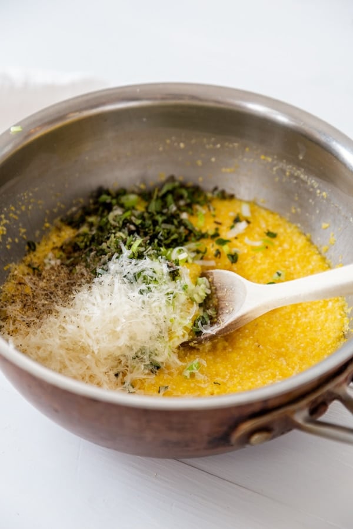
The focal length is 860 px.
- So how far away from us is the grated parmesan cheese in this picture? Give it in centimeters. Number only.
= 47.8
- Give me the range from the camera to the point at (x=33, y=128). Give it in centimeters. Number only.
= 53.3
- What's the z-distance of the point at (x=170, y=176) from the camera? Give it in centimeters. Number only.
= 59.7
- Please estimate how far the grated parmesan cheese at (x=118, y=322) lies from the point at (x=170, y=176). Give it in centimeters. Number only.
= 15.4
